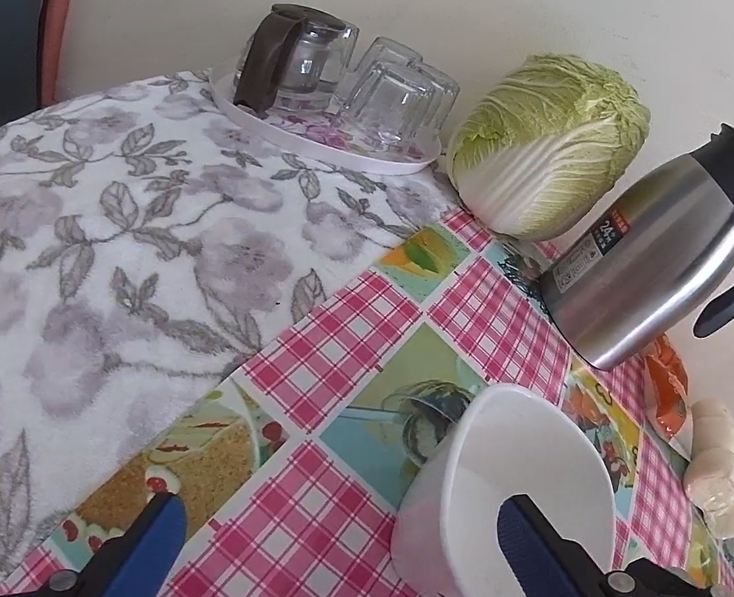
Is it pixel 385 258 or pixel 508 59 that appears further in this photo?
pixel 508 59

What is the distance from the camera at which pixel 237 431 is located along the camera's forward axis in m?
0.170

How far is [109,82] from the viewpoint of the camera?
0.778 metres

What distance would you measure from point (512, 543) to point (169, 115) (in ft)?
1.299

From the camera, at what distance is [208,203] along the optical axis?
25.8 centimetres

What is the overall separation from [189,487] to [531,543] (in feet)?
0.442

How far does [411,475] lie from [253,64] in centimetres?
34.3

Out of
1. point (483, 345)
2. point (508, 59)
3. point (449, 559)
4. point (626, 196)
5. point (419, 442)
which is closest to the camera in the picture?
point (449, 559)

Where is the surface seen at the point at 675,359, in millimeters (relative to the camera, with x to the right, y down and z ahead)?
(374, 51, 382)

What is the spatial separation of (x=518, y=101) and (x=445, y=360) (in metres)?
0.237

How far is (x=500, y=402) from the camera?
0.172 meters

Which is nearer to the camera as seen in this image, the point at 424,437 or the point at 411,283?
the point at 424,437

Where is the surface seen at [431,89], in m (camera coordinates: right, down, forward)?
(0.063, -0.203, 0.349)

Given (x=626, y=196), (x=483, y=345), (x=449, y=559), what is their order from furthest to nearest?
(x=626, y=196), (x=483, y=345), (x=449, y=559)

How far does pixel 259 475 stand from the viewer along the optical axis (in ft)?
0.530

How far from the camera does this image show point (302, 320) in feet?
0.748

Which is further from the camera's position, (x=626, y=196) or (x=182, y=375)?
(x=626, y=196)

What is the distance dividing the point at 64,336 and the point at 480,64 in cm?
52.6

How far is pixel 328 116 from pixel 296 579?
0.405 meters

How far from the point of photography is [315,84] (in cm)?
39.4

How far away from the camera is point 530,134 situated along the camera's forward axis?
0.309 m

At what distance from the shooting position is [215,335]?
7.73 inches

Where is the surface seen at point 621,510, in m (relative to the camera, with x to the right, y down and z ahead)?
(0.213, 0.158, 0.249)
